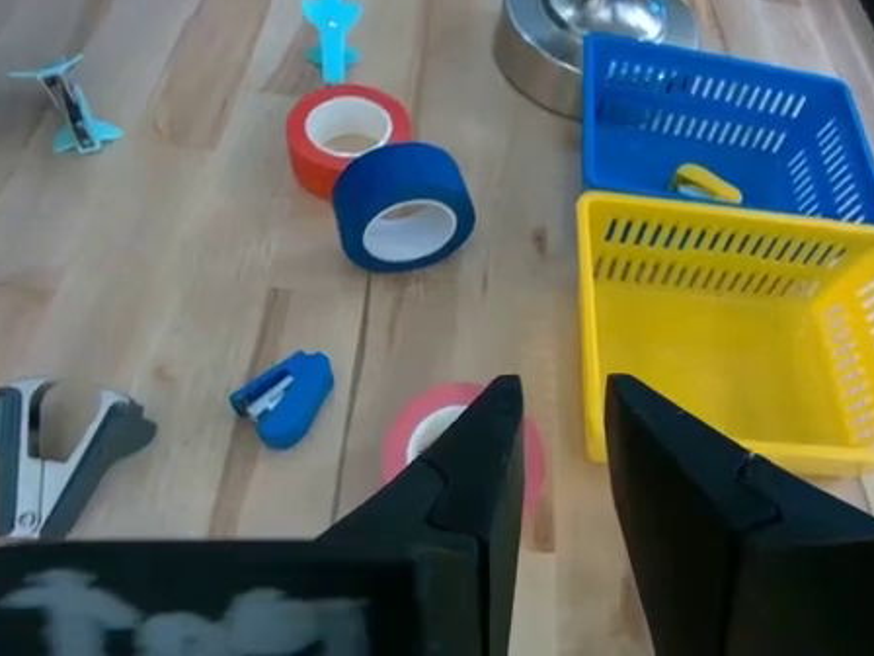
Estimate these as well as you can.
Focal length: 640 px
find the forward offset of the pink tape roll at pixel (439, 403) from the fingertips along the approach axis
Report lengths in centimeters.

12.3 cm more.

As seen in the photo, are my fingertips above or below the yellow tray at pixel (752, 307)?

In the photo, the fingertips are below the yellow tray at pixel (752, 307).

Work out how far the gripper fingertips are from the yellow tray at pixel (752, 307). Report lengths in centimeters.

24.6 cm away.

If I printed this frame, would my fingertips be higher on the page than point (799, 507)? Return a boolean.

True.

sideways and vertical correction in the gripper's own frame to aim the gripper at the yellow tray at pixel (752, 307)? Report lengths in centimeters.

Aligning the claw with the yellow tray at pixel (752, 307) in gripper coordinates takes 11.0 cm to the right and 6.2 cm down.

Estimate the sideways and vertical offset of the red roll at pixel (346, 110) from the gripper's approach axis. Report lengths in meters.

To line the gripper up with the red roll at pixel (346, 110) in its own frame, it should move 0.100 m to the left and 0.034 m up.

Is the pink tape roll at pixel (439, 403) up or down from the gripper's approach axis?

For pointing at the pink tape roll at pixel (439, 403), the required vertical shift in gripper coordinates is down.

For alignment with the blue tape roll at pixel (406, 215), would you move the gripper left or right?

For the blue tape roll at pixel (406, 215), it's left.

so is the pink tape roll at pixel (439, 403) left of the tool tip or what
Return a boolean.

true

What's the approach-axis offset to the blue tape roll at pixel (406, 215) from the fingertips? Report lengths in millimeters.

About 188 mm along the axis.

